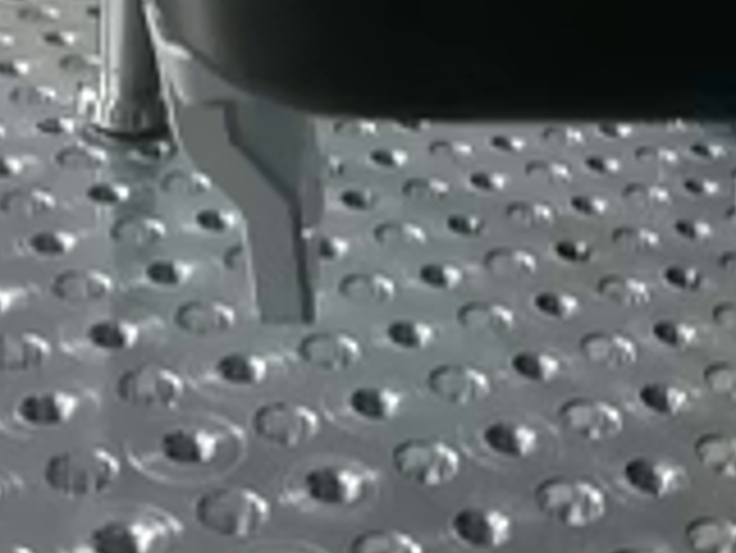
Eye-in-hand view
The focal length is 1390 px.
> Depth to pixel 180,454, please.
roughly 185 millimetres
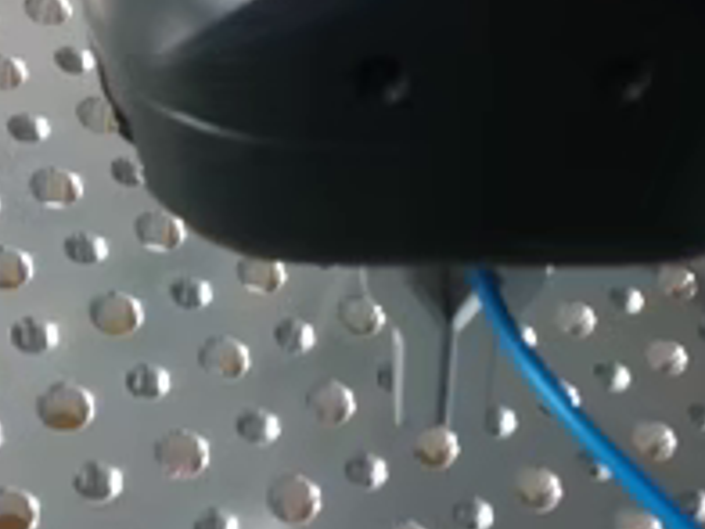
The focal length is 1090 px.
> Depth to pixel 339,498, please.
roughly 181 millimetres
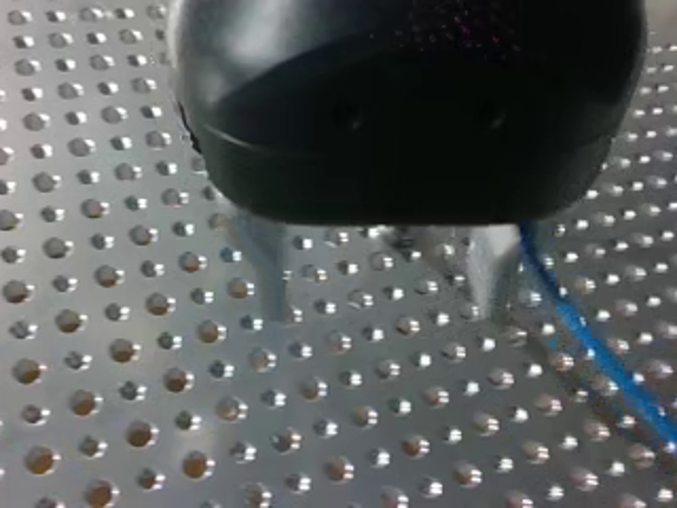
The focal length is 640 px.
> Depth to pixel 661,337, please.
roughly 267 millimetres
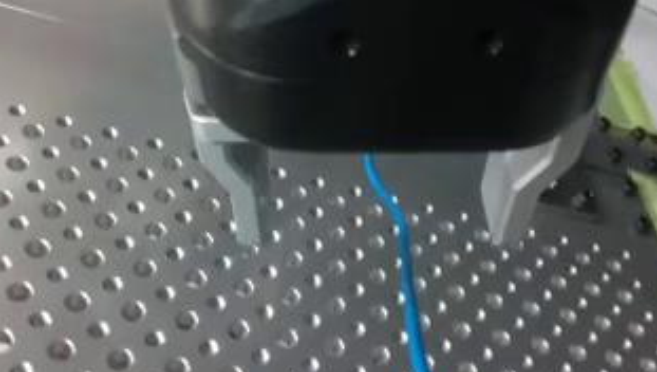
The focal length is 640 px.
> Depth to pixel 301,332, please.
roughly 258 millimetres
